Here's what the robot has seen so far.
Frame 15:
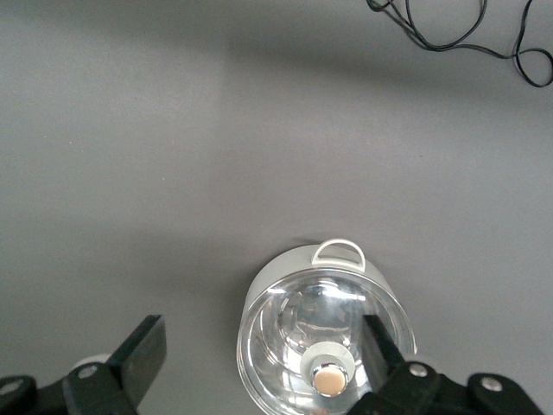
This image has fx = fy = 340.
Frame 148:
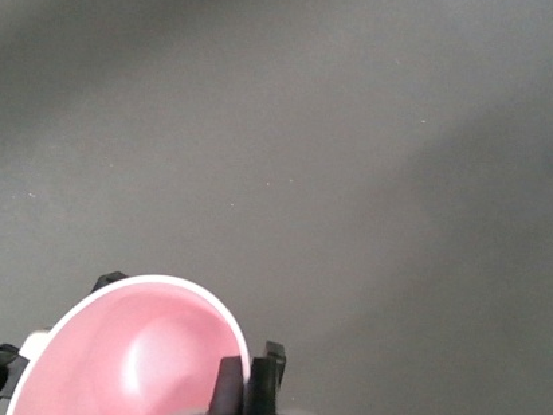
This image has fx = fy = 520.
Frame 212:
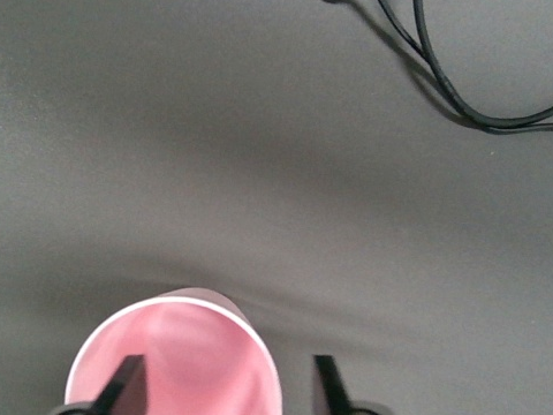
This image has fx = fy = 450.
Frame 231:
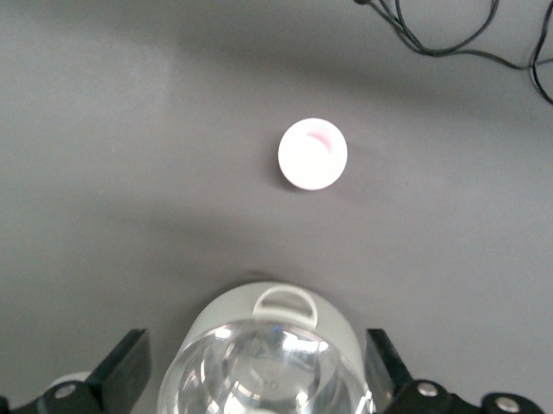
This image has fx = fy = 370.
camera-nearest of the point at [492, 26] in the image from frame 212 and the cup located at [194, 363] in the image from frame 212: the cup located at [194, 363] in the image from frame 212
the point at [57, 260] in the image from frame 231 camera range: 21.2 in
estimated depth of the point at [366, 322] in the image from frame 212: 9.5 in
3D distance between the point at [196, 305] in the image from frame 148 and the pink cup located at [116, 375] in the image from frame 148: 1.9 in
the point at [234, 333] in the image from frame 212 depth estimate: 8.9 in
